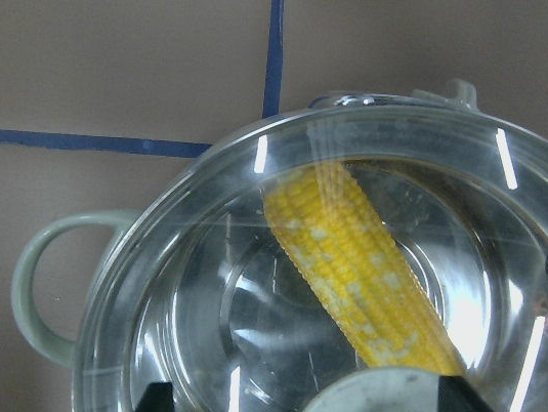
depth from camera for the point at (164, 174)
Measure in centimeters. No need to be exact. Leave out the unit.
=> 31
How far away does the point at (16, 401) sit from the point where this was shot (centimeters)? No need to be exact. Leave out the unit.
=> 33
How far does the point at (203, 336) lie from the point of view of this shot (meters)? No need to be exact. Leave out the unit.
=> 0.28
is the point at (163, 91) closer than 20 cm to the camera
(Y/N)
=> N
